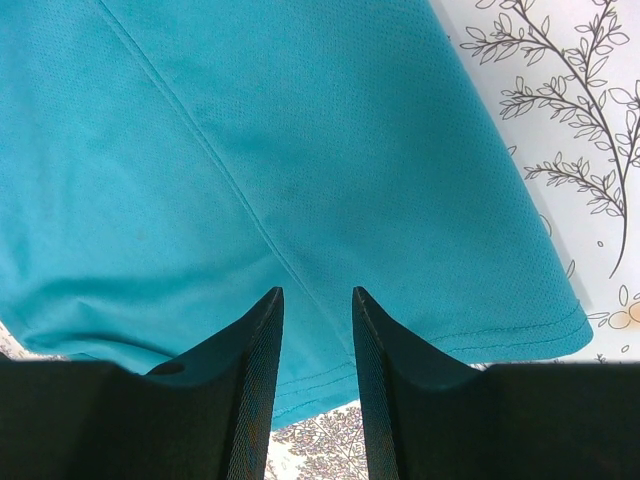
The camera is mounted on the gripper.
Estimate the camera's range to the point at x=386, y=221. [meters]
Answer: It's 0.180 metres away.
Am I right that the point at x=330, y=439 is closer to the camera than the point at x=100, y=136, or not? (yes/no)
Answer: no
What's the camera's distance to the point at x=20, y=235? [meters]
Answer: It's 0.243 metres away.
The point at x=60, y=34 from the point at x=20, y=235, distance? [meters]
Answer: My estimate is 0.131 metres.
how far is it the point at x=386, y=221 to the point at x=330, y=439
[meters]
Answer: roughly 0.168 metres
